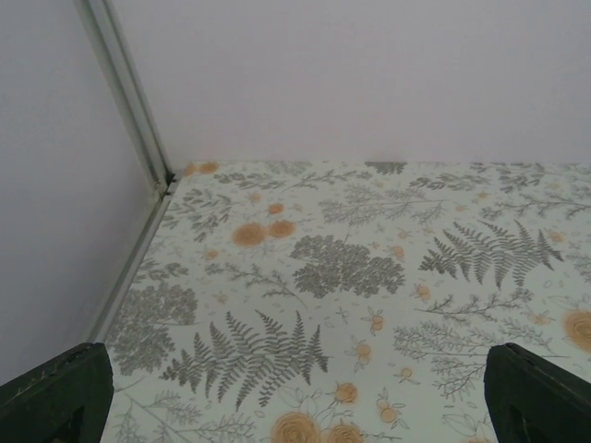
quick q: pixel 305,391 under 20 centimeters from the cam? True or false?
False
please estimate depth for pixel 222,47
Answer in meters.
0.483
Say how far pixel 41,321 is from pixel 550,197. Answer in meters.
0.598
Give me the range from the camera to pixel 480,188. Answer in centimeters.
52.5
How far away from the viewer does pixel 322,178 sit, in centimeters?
56.2
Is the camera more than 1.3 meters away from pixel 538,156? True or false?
False
